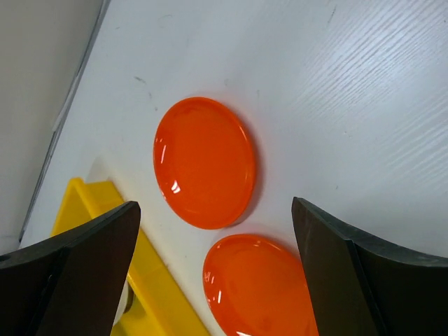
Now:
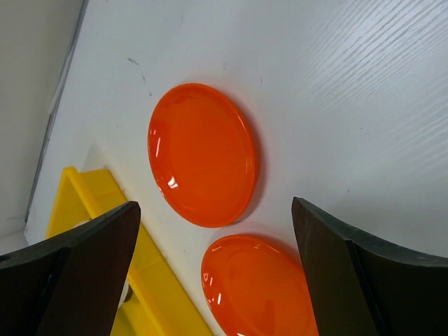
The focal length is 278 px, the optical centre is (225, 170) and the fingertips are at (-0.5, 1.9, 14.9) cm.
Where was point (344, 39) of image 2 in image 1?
[327, 58]
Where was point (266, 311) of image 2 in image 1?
[266, 310]
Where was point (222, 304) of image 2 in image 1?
[223, 303]
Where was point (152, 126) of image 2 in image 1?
[158, 135]
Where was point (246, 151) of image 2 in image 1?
[246, 156]
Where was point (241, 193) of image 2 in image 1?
[241, 195]
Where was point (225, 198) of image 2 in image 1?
[226, 200]
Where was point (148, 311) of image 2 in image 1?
[150, 313]
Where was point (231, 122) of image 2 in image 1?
[232, 130]
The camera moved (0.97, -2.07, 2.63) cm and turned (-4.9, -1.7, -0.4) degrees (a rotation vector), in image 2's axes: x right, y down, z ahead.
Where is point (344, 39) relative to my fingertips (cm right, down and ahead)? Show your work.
In image 1: (327, 58)
Lens distortion: small, but the parallax is too slight for a reliable depth
Estimated depth ~ 18.9 cm
Right of the camera = (x - centre x) * depth / focal length = (344 - 225) * 18.9 / 278 = 8.1 cm
Down from the camera = (y - centre y) * depth / focal length = (39 - 170) * 18.9 / 278 = -8.9 cm
Offset = (right, down, depth) - fingertips = (8.1, -8.9, 18.9) - (-0.5, 1.9, 14.9) = (8.6, -10.8, 4.0) cm
Is that point where the fingertips would close? no
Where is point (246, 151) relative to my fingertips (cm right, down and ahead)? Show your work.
In image 1: (246, 156)
Lens distortion: small
With the camera's turn undone = (246, 156) rotated by (4.9, 1.7, 0.4) degrees = (255, 132)
Parallax in y = 132 - 151 = -19 px
Pixels from centre = 132 - 170 = -38 px
Depth = (focal length * move down - pixels from centre * move ahead) / parallax = (278 * (-2.07) - (-38) * 2.63) / (-19) = (-575.46 - (-99.94)) / (-19) = -475.52 / (-19) = 25.0 cm
Right of the camera = (x - centre x) * depth / focal length = (246 - 225) * 25.0 / 278 = 1.9 cm
Down from the camera = (y - centre y) * depth / focal length = (151 - 170) * 25.0 / 278 = -1.7 cm
Offset = (right, down, depth) - fingertips = (1.9, -1.7, 25.0) - (-0.5, 1.9, 14.9) = (2.4, -3.6, 10.1) cm
Is that point where the fingertips would close? no
